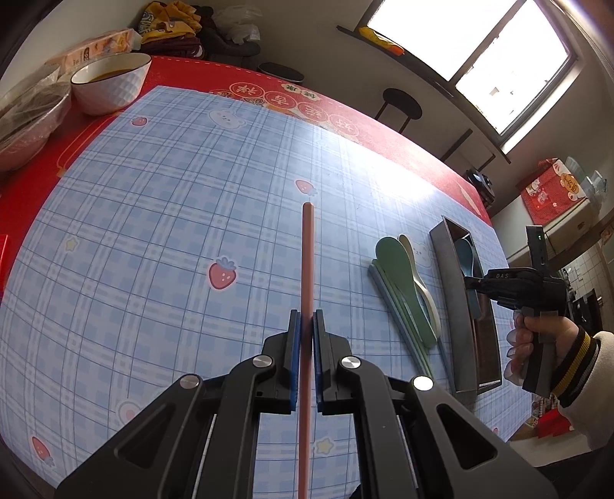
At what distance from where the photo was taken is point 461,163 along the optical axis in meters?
1.35

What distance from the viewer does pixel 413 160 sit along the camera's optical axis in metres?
0.51

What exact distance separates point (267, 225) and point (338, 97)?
1.20 metres

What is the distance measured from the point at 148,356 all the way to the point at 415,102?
1.42 m

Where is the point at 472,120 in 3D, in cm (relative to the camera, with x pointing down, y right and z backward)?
(-86.9, 108.2, -104.8)

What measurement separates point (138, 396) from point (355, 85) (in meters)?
1.40

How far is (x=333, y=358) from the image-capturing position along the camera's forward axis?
8.4 cm

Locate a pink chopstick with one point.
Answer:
(307, 265)

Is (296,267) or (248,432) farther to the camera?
(296,267)

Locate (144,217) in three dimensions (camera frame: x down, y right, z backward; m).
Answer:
(-0.036, -0.155, -0.187)

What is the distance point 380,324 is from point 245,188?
0.21 meters

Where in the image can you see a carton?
(96,44)

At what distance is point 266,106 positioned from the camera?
0.37m

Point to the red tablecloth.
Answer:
(34, 184)

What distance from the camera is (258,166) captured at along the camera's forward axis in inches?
10.95

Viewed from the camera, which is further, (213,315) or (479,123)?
(479,123)

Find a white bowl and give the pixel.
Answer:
(111, 83)

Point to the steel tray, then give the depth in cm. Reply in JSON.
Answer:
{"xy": [453, 292], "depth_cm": 29.1}

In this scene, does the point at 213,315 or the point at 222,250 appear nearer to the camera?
the point at 213,315

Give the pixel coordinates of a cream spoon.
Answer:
[416,272]

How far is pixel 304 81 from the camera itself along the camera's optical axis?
3.293ft

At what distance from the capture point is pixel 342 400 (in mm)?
65

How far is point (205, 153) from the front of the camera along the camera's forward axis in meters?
0.26
